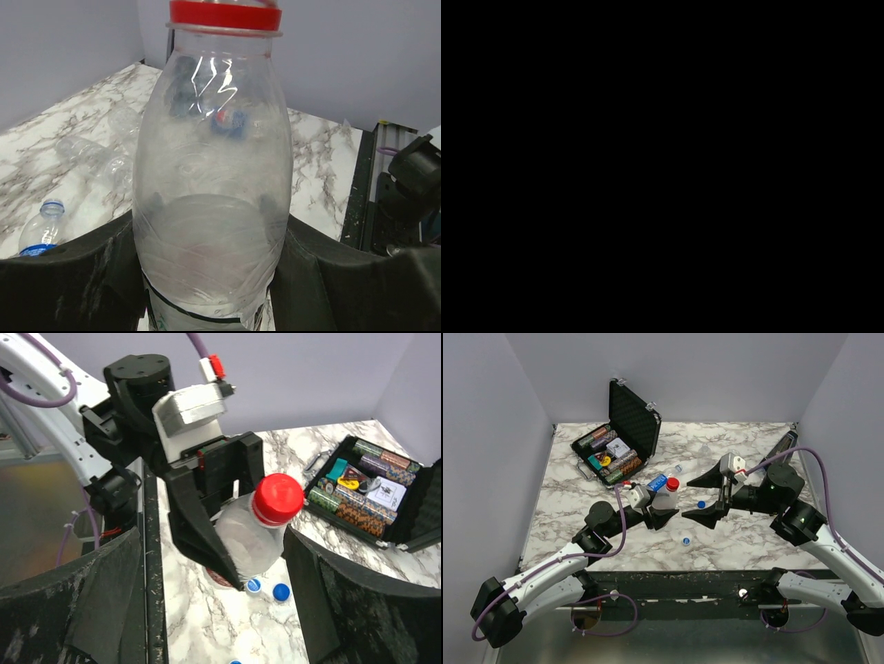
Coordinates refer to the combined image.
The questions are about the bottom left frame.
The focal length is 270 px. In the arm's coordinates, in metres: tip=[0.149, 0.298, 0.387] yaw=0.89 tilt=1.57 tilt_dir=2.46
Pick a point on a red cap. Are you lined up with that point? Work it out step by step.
Red cap: at (278, 498)
Going straight down, the gripper lands at: (208, 661)
Error right in the picture: about 0.041 m
Error up in the picture: about 0.028 m
Picture right, in the arm's axes = (cos(yaw), sin(yaw)) = (cos(0.89), sin(0.89)) = (0.629, 0.777)
Picture up, in the arm's axes = (-sin(yaw), cos(yaw)) = (-0.777, 0.629)
Move = error right * picture right + error up * picture up = 0.041 * (0.629, 0.777) + 0.028 * (-0.777, 0.629) = (0.004, 0.049) m
Target = tip + move = (0.149, 0.298) + (0.004, 0.049) = (0.153, 0.347) m
Distance to move = sqrt(0.004^2 + 0.049^2) = 0.049 m
Lined up (within 0.02 m)? 0.049 >= 0.02, so no
